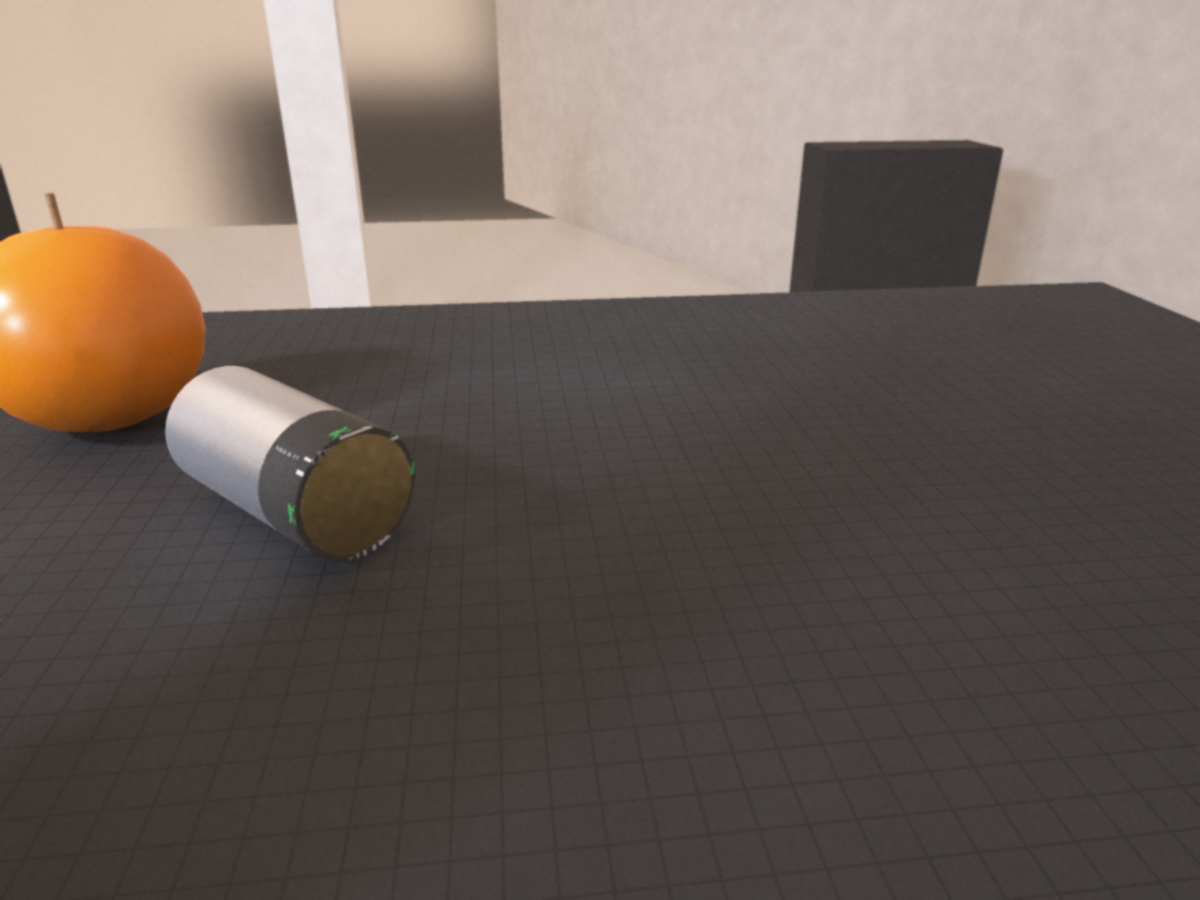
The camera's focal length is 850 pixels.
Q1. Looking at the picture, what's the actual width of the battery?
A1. 0.031 meters or so.

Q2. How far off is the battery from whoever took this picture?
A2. I'd estimate 0.189 meters.

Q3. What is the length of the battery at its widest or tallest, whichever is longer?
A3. 0.068 meters or so.

